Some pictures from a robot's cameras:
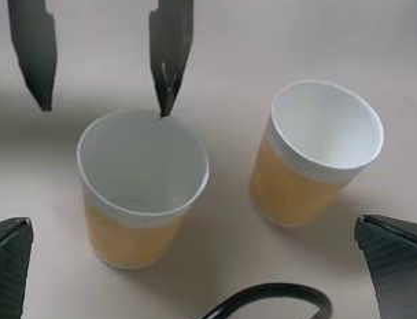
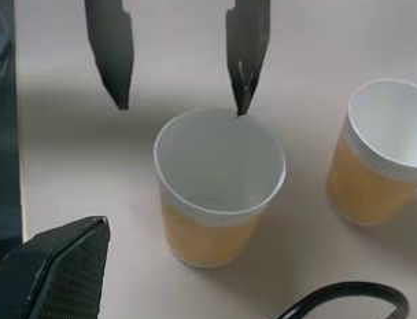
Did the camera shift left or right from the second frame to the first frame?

right

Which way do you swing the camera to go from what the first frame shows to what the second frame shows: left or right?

left

